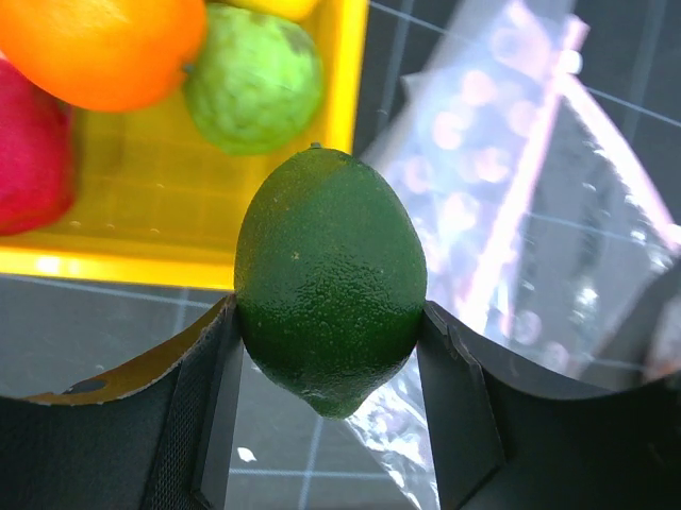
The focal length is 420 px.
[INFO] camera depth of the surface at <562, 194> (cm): 32.9
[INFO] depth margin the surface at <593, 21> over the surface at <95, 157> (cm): 8.8
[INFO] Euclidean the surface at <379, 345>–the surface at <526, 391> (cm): 5.3
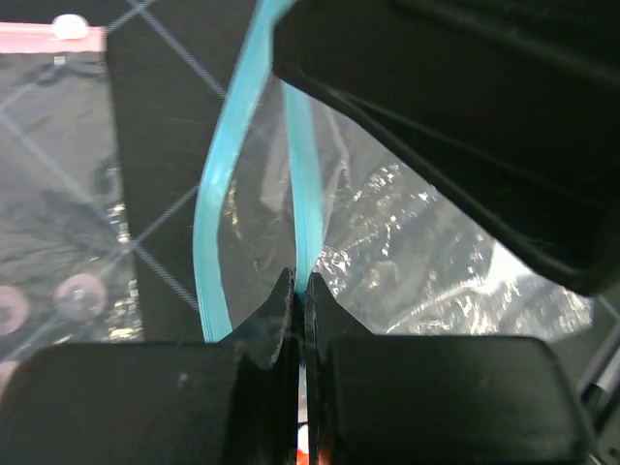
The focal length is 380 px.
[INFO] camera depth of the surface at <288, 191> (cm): 24.7
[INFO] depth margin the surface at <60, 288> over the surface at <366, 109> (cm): 13.4
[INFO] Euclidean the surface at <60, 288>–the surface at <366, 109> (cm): 20.8
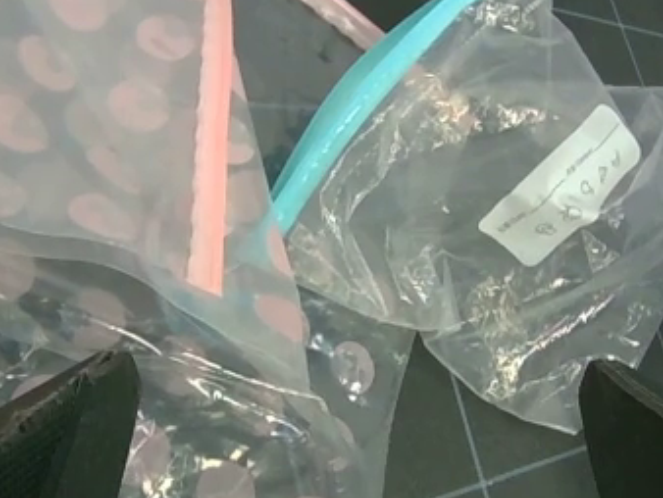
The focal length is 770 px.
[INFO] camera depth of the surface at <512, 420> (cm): 42.2
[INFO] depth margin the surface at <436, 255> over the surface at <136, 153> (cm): 6.6
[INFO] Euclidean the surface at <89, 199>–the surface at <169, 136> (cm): 5.5
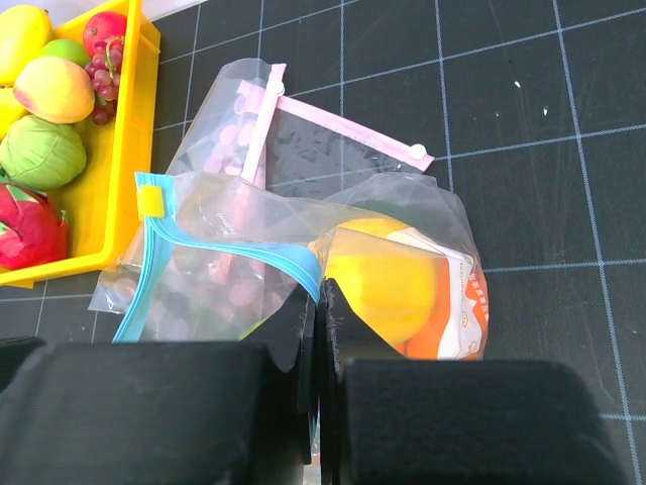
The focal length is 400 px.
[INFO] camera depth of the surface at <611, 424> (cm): 27.1
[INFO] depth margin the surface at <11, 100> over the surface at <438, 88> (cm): 11.8
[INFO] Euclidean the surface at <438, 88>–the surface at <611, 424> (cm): 31.1
